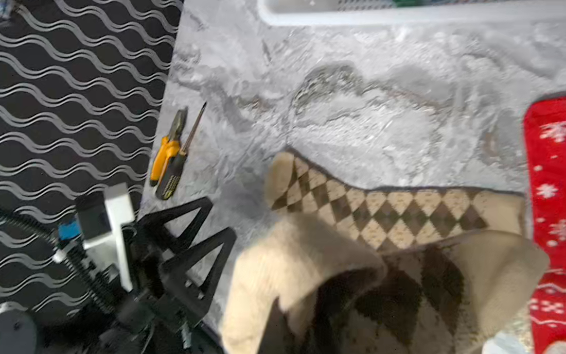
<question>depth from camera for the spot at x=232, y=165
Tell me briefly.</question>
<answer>Close to 56.6 centimeters.</answer>
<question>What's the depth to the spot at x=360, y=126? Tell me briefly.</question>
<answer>41.3 centimeters, roughly.</answer>
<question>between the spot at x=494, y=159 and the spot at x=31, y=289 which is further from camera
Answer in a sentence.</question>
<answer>The spot at x=31, y=289 is further.</answer>
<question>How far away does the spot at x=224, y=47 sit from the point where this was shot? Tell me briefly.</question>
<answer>Somewhere near 60.1 centimeters.</answer>
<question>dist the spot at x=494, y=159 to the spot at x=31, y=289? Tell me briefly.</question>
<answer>Approximately 81.3 centimeters.</answer>
